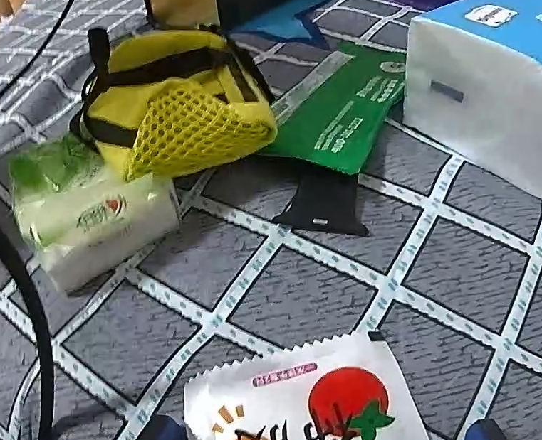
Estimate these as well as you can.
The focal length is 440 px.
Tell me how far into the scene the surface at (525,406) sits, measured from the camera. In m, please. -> 0.100 m
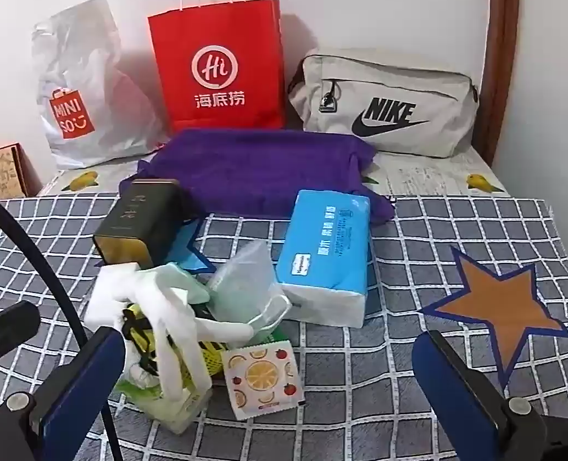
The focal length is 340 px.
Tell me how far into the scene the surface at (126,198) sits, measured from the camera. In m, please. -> 0.410 m
